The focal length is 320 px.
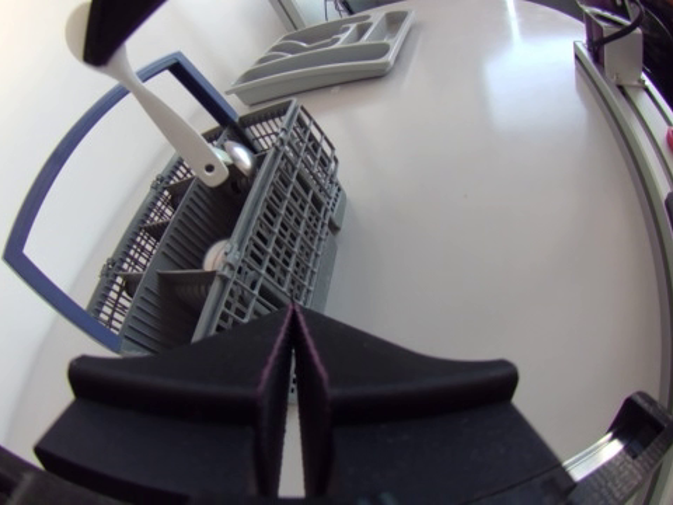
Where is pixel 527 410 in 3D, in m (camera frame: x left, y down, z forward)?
(-0.123, 0.100, 0.155)

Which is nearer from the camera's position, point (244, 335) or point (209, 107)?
point (244, 335)

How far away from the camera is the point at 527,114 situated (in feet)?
0.931

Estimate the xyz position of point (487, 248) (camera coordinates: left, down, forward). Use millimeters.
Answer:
(-119, -1, 230)

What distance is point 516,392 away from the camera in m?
0.166

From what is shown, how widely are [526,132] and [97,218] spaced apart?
0.799 metres

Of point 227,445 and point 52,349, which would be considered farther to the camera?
point 52,349

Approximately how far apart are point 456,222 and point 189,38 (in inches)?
36.89

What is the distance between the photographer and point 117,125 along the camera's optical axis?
1.914ft

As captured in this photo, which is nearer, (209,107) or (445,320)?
(445,320)

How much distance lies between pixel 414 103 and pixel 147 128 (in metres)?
0.660

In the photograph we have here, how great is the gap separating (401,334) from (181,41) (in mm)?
960

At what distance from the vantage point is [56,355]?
392 millimetres

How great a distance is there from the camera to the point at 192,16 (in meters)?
0.710

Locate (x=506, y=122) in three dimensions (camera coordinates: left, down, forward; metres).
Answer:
(-0.191, -0.134, 0.290)

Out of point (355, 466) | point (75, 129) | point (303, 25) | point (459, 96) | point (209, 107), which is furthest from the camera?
point (303, 25)

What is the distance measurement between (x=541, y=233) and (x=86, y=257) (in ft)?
2.603

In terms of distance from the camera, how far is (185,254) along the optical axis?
0.729 ft

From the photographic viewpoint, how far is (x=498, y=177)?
260 millimetres

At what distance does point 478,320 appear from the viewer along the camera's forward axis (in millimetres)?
204

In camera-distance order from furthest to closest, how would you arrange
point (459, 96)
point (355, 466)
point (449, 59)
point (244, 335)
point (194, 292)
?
point (449, 59)
point (459, 96)
point (194, 292)
point (244, 335)
point (355, 466)

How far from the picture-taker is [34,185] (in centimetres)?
11.0

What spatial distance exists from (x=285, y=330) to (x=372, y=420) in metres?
0.044
